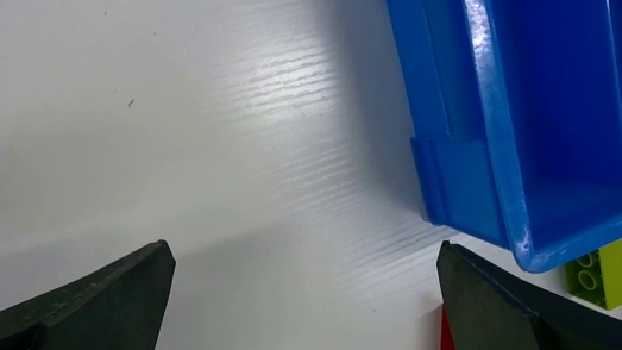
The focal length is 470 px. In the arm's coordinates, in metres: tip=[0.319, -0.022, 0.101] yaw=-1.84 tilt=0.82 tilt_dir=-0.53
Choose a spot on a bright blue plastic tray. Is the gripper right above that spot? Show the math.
Bright blue plastic tray: at (546, 23)
Where the gripper would land: (260, 216)
Gap right in the image ~ 0.155 m
Gap up in the image ~ 0.102 m
Image right, in the arm's axes = (cos(yaw), sin(yaw)) = (cos(-1.84), sin(-1.84)) = (-0.266, -0.964)
Image up, in the arm's axes = (-sin(yaw), cos(yaw)) = (0.964, -0.266)
Move = gap right * image right + gap up * image up = 0.155 * (-0.266, -0.964) + 0.102 * (0.964, -0.266) = (0.057, -0.177) m
New position = tip + move = (0.319, -0.022) + (0.057, -0.177) = (0.376, -0.199) m
Distance to move = sqrt(0.057**2 + (-0.177)**2) = 0.186 m
Lined up (within 0.02 m)? 0.186 >= 0.02, so no
